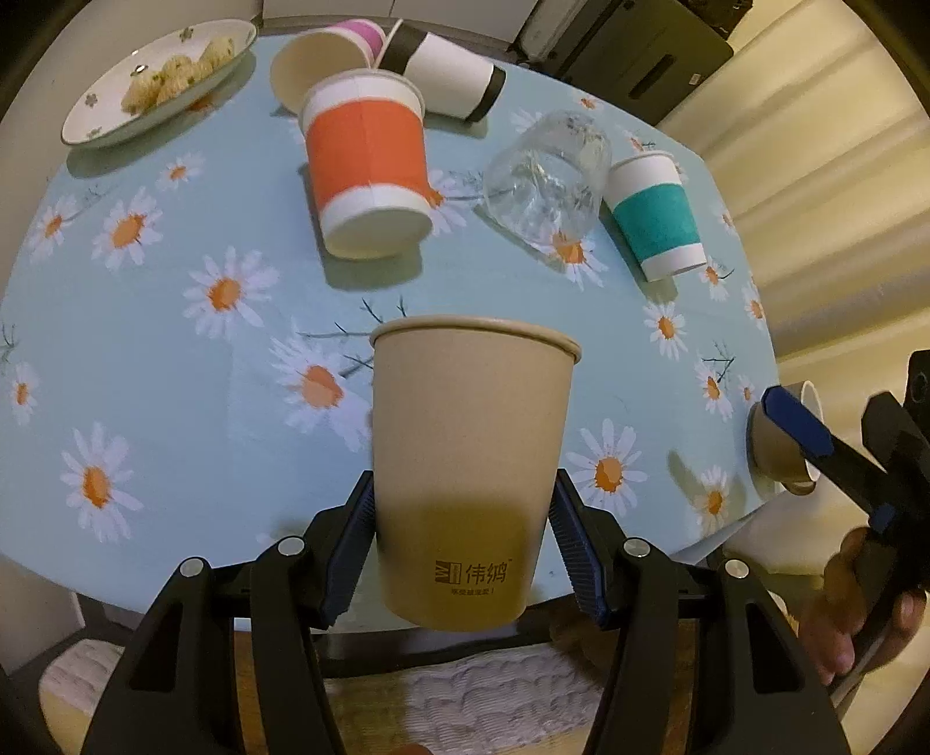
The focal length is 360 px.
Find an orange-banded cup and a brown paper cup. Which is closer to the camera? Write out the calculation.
Orange-banded cup: at (360, 119), depth ≈ 13.0 cm
Brown paper cup: at (469, 394), depth ≈ 8.6 cm
Compare the depths: 8.6 < 13.0
Closer: brown paper cup
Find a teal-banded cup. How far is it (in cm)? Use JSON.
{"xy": [644, 195], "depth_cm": 21.1}
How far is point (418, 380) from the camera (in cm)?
8.8
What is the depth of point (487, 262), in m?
0.210
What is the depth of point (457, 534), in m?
0.086
